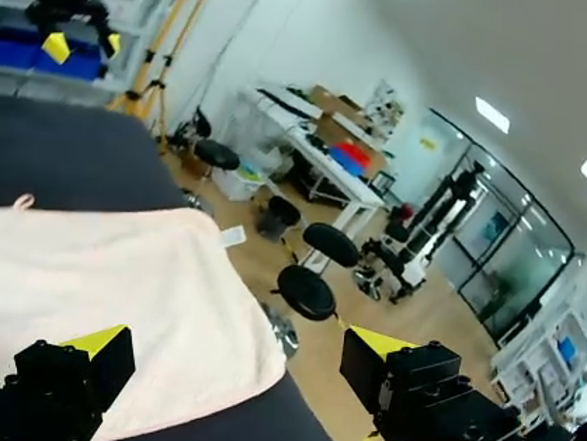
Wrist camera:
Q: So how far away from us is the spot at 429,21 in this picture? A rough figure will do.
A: 2.3 meters
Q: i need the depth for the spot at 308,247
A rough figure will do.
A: 2.3 meters
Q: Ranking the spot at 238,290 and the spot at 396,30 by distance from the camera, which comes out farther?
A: the spot at 396,30
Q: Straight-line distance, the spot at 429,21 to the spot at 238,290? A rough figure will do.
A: 3.2 meters
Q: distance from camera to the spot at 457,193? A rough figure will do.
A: 2.3 meters
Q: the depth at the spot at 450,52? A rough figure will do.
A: 2.6 meters
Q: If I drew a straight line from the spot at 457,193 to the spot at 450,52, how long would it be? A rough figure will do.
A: 1.7 meters
